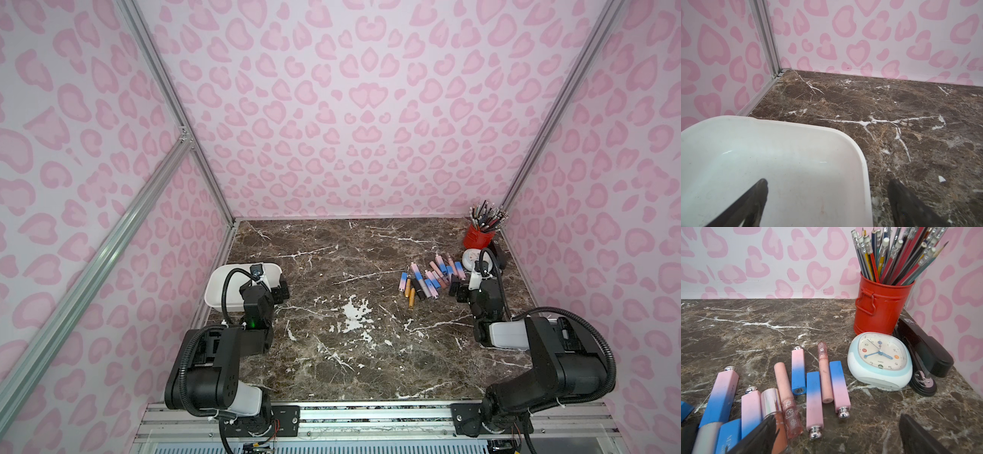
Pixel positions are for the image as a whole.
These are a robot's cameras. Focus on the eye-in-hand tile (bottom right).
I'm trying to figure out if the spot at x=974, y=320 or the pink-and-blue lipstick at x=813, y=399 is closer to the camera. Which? the pink-and-blue lipstick at x=813, y=399
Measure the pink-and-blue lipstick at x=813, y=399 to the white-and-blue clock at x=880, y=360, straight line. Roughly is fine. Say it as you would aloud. one hundred eleven millimetres
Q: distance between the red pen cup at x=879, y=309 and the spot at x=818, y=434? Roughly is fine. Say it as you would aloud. one hundred ninety-six millimetres
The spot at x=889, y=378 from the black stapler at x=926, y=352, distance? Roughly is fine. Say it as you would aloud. sixty-nine millimetres
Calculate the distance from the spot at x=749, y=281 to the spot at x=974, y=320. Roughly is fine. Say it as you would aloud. five hundred eighty-one millimetres
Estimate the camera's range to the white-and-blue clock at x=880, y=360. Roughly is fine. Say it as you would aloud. one hundred ninety-five millimetres
